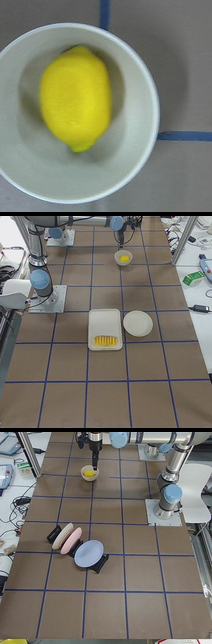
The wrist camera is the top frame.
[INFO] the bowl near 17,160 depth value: 351 millimeters
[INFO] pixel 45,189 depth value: 340 millimeters
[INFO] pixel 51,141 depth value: 390 millimeters
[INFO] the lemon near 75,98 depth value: 330 millimeters
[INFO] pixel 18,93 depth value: 364 millimeters
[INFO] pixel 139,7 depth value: 372 millimeters
